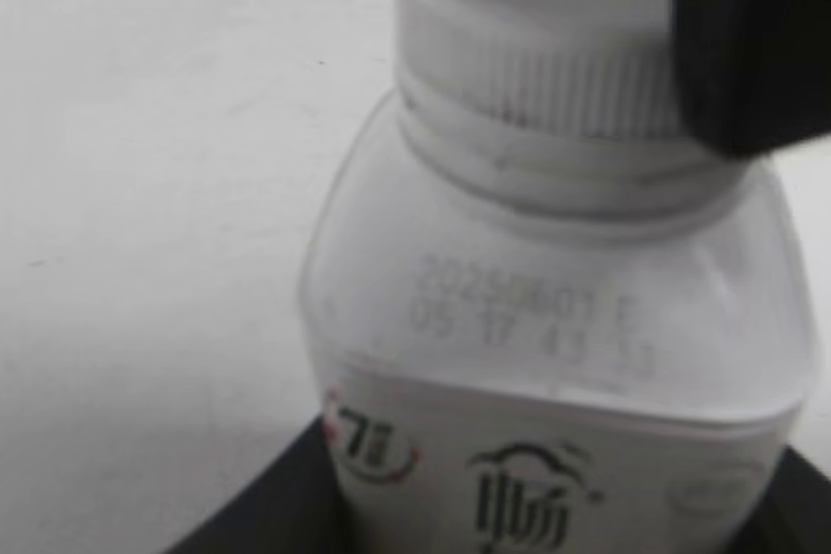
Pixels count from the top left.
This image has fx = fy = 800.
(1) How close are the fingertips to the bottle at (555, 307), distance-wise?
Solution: 5.2 centimeters.
